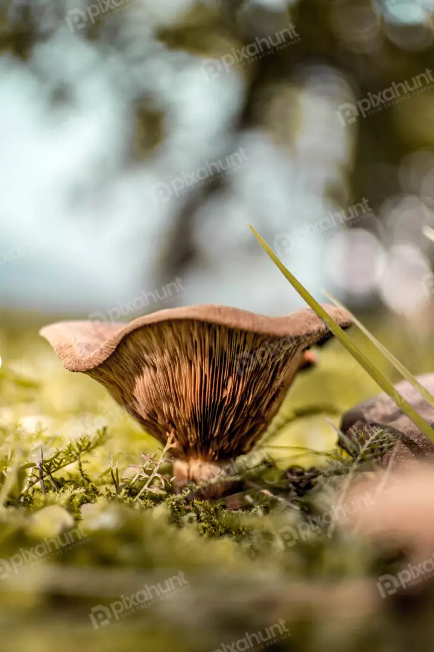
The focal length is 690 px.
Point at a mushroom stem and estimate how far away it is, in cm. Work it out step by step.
Position in the image: (205, 476)
Endpoints: (173, 469), (240, 483)
Size in pixels = sqrt((240 - 173)^2 + (483 - 469)^2) = 68 px
Actual size ≈ 1.8 cm
Depth = focal length * actual size / size in pixels = 690 * 1.8 / 68 = 18.3 cm
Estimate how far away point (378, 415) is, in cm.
18.0
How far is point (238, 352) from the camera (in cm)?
16.0
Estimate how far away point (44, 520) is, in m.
0.134
